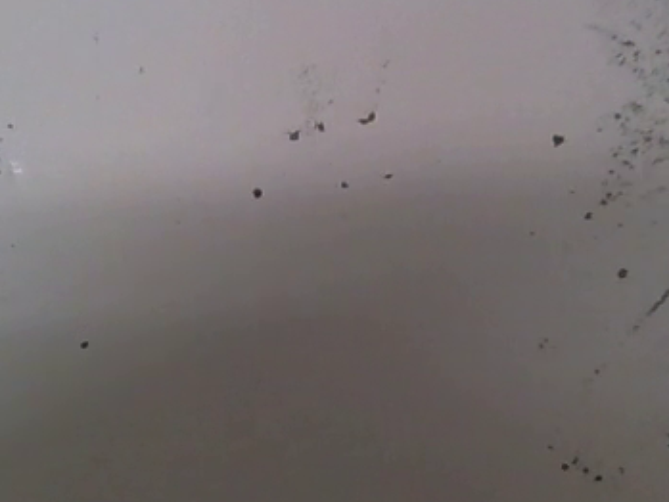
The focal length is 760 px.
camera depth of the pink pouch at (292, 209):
59 millimeters
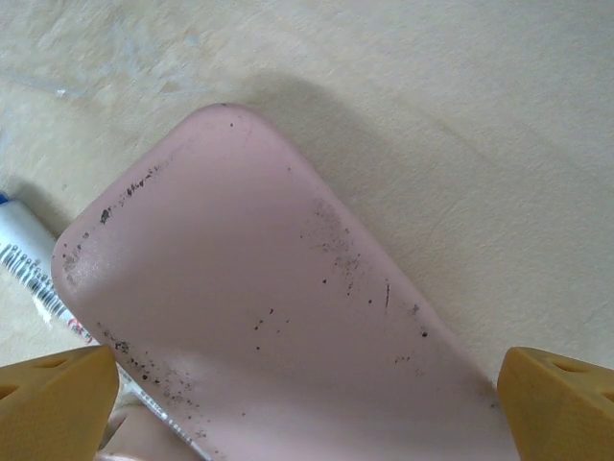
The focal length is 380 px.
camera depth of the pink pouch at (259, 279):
90 millimeters
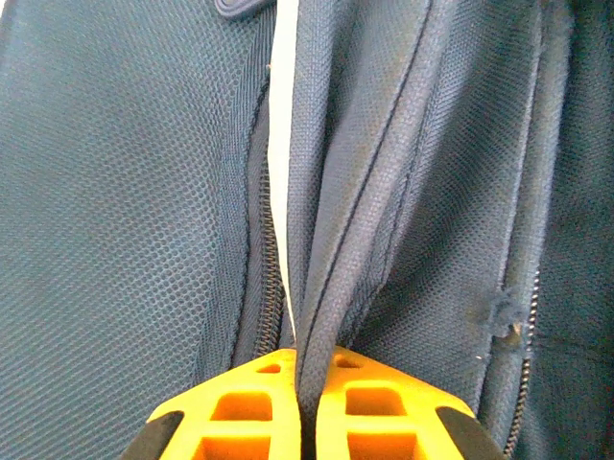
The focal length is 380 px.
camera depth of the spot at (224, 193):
115 millimeters
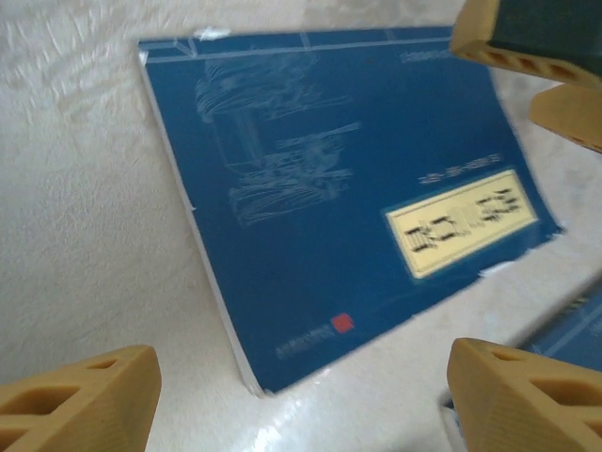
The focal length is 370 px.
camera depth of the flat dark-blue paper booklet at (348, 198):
150 millimeters
